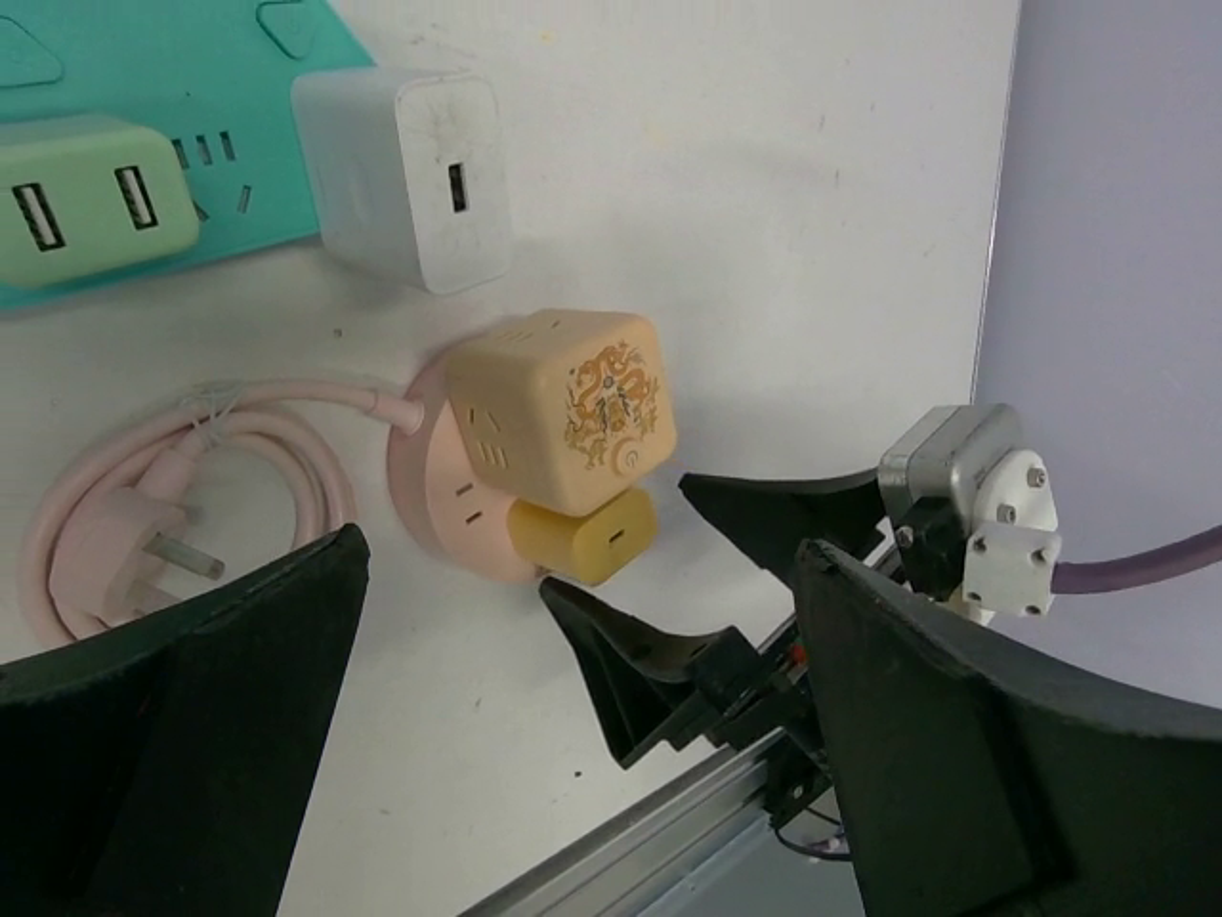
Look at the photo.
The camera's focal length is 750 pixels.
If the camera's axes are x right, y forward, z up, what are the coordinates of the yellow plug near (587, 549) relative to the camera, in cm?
(-0.8, 27.9, -3.2)
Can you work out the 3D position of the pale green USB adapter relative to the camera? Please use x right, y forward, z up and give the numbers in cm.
(-10.4, 15.0, 5.3)
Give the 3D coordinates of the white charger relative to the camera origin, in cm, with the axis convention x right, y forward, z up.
(-5.1, 18.2, 7.8)
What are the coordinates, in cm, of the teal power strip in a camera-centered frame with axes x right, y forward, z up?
(-10.6, 19.3, 10.2)
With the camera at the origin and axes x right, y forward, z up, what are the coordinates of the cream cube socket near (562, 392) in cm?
(-1.4, 23.5, 2.2)
